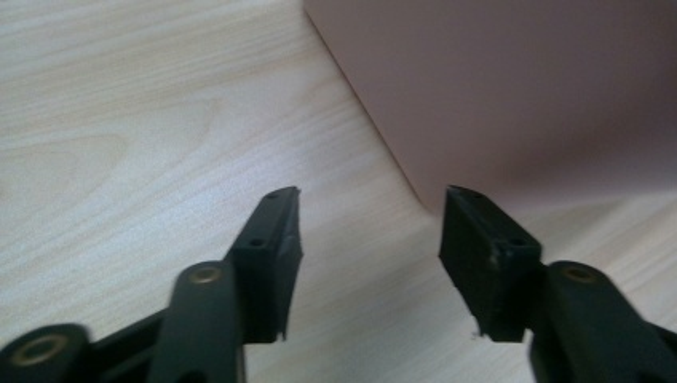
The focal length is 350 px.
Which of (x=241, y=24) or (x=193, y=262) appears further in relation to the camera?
(x=241, y=24)

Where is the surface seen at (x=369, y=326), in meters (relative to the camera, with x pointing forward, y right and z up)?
(0.152, 0.014, -0.059)

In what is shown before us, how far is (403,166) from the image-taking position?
167 mm

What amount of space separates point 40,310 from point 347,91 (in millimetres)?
158

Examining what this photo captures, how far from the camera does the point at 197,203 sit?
0.494 ft

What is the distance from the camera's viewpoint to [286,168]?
0.160 m

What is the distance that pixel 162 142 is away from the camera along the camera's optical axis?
152mm

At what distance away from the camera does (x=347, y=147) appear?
0.548 ft

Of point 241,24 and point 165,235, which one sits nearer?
point 165,235

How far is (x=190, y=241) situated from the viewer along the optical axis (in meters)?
0.147

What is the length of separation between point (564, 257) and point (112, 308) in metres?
0.208

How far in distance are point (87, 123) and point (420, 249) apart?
0.158 meters

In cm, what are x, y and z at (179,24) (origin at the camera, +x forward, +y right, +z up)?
(16.3, -7.5, 7.9)

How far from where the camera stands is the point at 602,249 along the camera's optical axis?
0.179 m

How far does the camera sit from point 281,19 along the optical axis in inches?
6.81

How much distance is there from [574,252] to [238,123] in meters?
0.178

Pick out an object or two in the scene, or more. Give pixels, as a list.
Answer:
- box wall [510,88]
